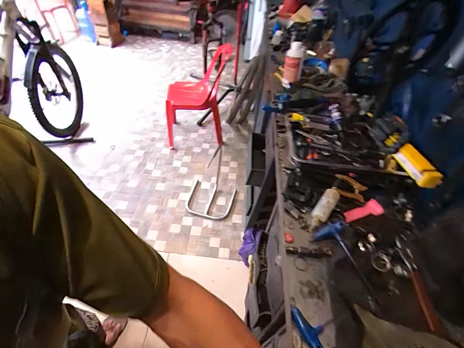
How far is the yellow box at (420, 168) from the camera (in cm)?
68.5
